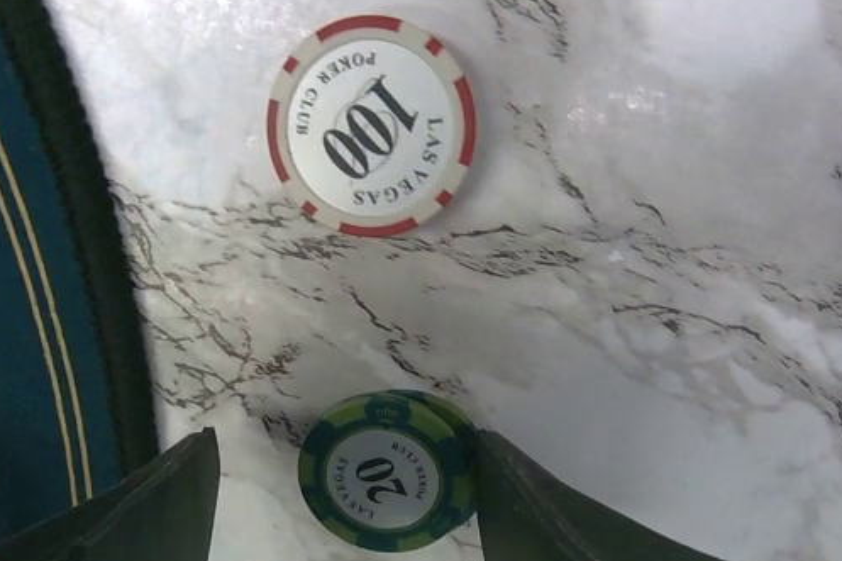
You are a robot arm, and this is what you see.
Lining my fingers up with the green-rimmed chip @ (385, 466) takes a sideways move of 9 millimetres to the right.
